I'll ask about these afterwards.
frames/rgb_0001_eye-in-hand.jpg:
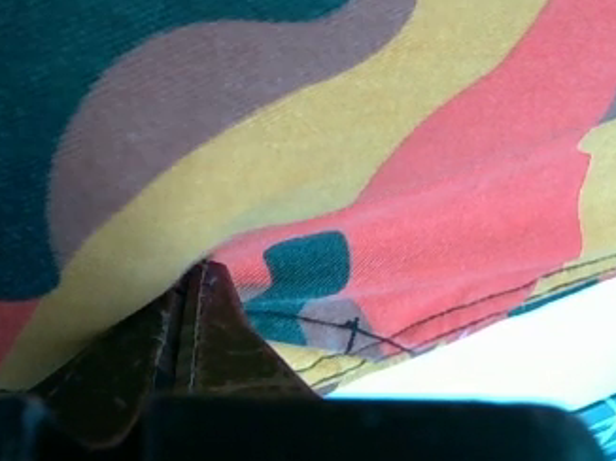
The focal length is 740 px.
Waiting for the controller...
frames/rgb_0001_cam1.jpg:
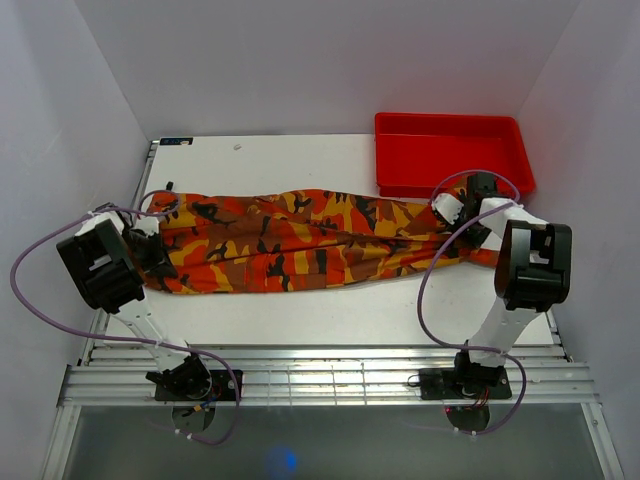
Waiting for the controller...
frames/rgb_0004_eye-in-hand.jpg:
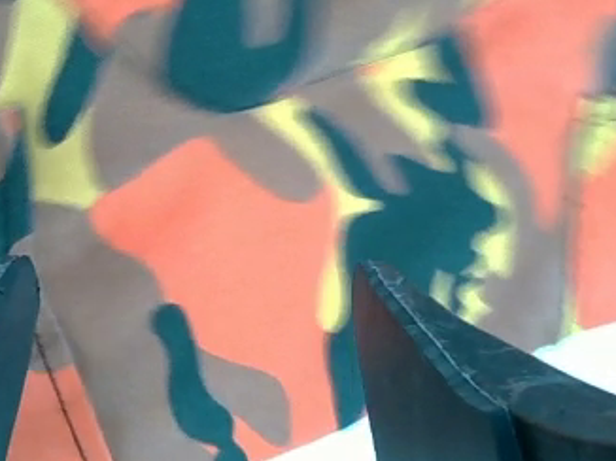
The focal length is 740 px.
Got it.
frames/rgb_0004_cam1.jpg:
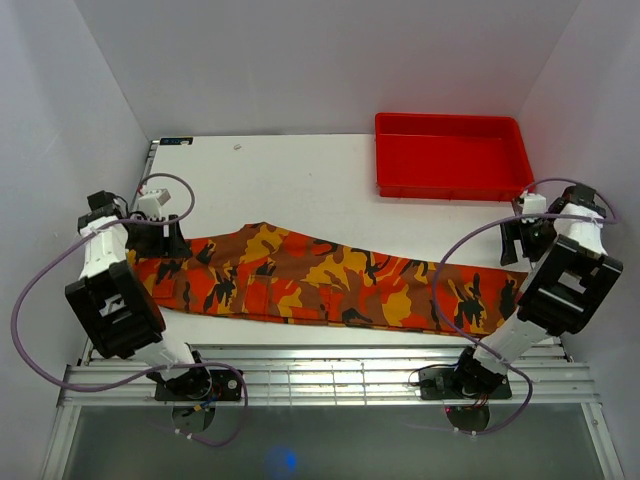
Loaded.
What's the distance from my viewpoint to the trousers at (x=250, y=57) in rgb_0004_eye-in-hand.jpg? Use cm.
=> 21.6
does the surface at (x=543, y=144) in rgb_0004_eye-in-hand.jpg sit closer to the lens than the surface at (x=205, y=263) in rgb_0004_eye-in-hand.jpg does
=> No.
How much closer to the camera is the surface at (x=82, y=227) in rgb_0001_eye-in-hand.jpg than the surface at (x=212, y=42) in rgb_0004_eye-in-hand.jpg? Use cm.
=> 9.5
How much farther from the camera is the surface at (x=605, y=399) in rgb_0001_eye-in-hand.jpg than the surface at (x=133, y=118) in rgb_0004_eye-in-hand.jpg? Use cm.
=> 20.3
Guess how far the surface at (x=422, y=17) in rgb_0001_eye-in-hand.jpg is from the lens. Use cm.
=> 12.0
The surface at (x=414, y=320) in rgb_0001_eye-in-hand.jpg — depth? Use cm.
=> 21.4
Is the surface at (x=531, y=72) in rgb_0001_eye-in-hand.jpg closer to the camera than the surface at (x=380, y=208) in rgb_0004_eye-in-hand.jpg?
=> Yes.
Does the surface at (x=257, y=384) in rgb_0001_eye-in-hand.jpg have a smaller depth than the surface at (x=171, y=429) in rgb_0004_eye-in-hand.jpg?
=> Yes.
